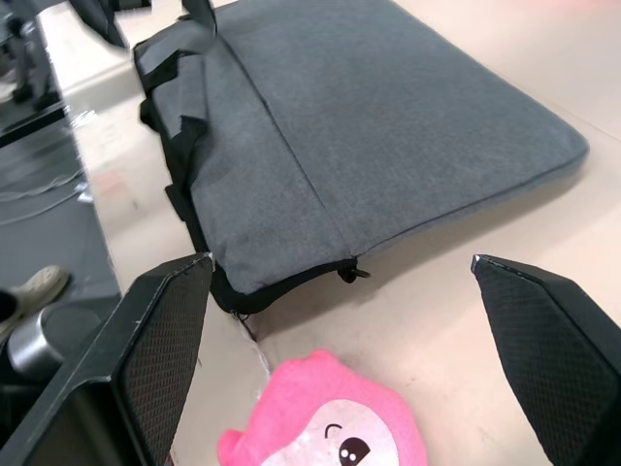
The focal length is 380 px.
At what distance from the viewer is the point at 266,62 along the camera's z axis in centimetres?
30.1

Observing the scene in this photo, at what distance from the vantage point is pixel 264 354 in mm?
215

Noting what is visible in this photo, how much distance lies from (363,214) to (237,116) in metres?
0.12

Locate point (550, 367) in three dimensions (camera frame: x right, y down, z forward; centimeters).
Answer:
(4.5, 2.6, 7.1)

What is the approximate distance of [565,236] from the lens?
0.725 ft

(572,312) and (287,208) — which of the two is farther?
(287,208)

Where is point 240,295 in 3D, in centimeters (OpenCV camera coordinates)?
(-3.8, 3.6, 21.0)

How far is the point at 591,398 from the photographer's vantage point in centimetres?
6.2

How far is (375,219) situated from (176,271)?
0.475 ft

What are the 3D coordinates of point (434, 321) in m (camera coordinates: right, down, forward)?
(0.070, 0.051, 0.213)

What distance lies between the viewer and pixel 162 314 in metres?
0.07

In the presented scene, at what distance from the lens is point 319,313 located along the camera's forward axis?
0.22 meters

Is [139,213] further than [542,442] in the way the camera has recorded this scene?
Yes

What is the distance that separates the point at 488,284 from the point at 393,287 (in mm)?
126

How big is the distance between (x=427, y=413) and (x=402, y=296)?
61 millimetres

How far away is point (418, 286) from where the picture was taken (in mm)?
219

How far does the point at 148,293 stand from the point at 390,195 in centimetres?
16.6

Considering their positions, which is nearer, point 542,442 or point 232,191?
point 542,442

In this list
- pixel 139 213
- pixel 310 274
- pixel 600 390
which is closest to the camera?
pixel 600 390

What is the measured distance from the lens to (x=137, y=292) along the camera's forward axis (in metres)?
0.07

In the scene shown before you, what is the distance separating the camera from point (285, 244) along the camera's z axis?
0.21m

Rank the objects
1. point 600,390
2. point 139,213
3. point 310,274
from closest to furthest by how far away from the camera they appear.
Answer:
point 600,390, point 310,274, point 139,213

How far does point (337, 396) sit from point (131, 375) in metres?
0.13
